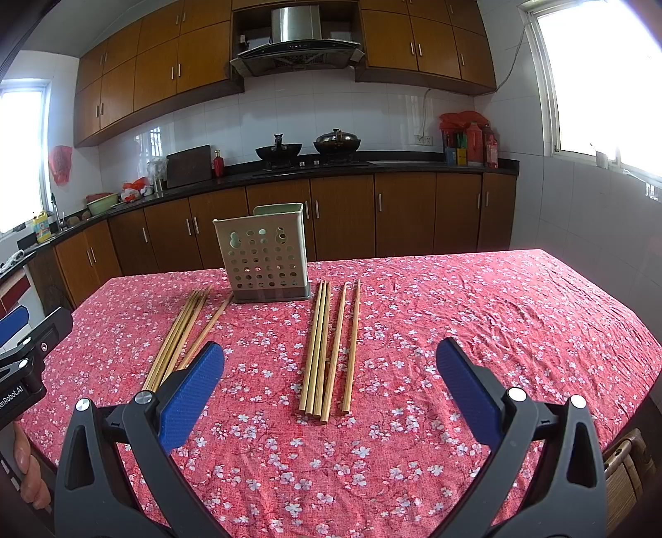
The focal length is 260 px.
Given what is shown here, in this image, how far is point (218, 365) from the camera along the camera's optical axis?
0.104 metres

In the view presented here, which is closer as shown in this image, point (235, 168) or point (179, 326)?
point (179, 326)

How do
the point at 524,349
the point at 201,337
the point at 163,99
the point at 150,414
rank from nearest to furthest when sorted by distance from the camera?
1. the point at 150,414
2. the point at 524,349
3. the point at 201,337
4. the point at 163,99

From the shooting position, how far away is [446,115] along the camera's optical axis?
1.704m

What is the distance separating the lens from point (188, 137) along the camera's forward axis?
1.657 meters

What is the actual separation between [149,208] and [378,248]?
5.043ft

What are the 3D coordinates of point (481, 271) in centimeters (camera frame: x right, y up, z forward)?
(30.5, -0.5, 45.3)

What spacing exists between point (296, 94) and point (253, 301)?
1.867 metres

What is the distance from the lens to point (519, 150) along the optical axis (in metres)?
1.369

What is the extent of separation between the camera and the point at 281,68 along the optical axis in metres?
1.451

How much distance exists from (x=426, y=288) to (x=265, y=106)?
6.239 feet

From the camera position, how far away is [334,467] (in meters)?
0.161

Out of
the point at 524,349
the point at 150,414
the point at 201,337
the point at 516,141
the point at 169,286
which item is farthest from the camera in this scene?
the point at 516,141

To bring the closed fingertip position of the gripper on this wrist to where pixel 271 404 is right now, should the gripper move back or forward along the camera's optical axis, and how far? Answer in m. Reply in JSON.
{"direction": "forward", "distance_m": 0.094}

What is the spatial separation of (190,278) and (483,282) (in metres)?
0.590

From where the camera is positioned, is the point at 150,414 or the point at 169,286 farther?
the point at 169,286

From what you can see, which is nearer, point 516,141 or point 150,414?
point 150,414

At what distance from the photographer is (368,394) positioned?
0.757 feet

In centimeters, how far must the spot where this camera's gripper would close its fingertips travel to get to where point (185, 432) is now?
8.5

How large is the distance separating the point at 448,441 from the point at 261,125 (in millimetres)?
2085

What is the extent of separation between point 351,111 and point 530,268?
1.792 m

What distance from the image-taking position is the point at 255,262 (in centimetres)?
37.3

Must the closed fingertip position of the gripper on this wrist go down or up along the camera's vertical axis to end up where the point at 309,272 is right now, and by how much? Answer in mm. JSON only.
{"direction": "up", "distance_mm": 31}

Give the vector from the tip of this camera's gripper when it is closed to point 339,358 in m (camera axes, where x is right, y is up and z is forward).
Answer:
(0.009, -0.066, 0.152)

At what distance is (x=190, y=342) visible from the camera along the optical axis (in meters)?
0.311

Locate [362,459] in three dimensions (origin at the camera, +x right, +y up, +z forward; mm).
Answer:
(26, -156, 166)

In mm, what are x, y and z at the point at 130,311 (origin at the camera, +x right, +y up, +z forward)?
(-390, -81, 380)
